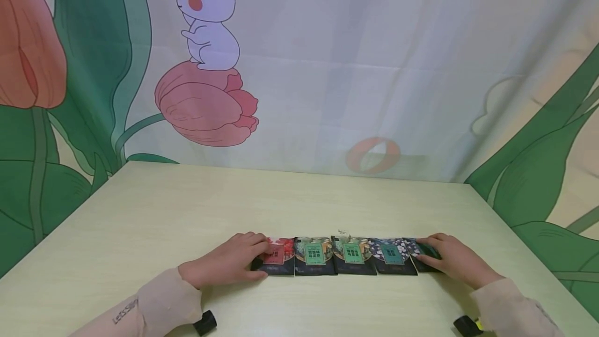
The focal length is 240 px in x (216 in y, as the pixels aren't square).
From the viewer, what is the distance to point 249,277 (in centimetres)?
39.4

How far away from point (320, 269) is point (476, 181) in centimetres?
57.2

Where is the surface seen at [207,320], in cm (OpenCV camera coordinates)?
(-13.2, 24.1, 34.7)

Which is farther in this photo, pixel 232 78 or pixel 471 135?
pixel 471 135

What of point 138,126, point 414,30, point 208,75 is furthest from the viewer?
point 138,126

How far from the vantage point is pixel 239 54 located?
49.4 cm

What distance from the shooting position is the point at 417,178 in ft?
2.368

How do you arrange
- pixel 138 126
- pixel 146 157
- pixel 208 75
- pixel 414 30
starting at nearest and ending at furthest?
pixel 414 30 → pixel 208 75 → pixel 138 126 → pixel 146 157

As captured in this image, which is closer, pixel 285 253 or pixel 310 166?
pixel 285 253

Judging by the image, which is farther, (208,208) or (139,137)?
(139,137)

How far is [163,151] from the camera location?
0.659 meters

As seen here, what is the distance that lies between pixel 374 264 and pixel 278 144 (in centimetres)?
38.0

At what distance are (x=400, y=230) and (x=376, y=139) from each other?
0.252m

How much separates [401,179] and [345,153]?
0.212 meters

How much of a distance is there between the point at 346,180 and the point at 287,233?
27.1 centimetres

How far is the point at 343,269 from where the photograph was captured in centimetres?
45.4

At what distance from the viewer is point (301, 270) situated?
1.455ft

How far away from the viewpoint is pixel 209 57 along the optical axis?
1.634ft

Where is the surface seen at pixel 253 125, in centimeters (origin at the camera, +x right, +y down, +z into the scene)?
(-11.4, -12.1, 60.0)

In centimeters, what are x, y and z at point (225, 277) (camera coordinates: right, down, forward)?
(-11.2, 18.4, 36.8)

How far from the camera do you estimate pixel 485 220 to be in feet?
2.000

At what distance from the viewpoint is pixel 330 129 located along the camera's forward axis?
0.602m

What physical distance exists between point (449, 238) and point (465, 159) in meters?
0.329
